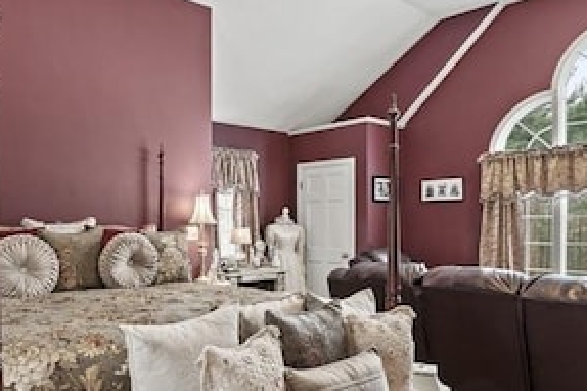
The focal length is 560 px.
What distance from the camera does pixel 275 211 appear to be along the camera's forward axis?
23.9 feet

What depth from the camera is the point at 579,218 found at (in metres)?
5.83

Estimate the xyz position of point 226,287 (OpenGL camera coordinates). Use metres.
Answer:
(-0.42, -0.55, -3.32)

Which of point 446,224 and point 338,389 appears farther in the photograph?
point 446,224

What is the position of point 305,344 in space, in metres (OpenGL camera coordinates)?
(0.03, -0.52, -1.97)

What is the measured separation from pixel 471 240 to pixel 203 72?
341cm

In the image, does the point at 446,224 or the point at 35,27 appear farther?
the point at 446,224

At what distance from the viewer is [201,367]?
5.30 feet

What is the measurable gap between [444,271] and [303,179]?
3.91m

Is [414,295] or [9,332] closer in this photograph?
[9,332]

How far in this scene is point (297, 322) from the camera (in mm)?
2017

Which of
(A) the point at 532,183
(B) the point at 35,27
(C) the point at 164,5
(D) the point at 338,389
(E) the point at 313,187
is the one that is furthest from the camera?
(E) the point at 313,187

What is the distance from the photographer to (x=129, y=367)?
5.55 ft

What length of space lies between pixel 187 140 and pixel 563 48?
3775 millimetres

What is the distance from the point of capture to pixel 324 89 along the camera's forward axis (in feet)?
22.8

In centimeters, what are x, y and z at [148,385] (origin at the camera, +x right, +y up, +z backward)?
(-45, -58, -165)

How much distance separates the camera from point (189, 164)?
482 cm

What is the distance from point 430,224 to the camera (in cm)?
671

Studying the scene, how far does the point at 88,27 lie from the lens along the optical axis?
4.16m

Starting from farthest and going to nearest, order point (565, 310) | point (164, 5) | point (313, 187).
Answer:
point (313, 187) > point (164, 5) > point (565, 310)

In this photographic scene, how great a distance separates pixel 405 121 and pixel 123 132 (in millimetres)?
3740

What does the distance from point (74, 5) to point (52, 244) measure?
1.96 metres

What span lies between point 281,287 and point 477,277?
12.1 feet
